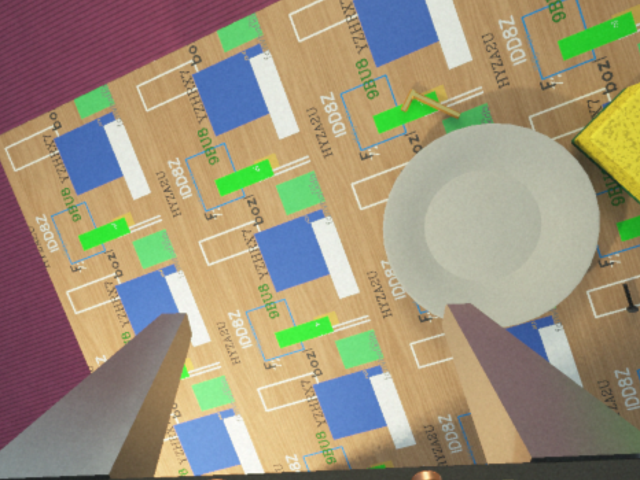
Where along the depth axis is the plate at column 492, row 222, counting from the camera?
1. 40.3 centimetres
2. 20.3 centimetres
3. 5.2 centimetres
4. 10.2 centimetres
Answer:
1. 40.3 centimetres
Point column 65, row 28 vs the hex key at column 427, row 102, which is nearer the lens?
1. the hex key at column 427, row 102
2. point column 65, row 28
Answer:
1. the hex key at column 427, row 102
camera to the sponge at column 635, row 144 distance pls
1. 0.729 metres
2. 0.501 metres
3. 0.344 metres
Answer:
3. 0.344 metres
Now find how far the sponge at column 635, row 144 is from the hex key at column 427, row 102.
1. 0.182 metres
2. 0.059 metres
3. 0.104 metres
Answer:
1. 0.182 metres
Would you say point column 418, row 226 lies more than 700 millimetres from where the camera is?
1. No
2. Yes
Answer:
1. No
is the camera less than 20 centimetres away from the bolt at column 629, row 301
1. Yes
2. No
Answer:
2. No
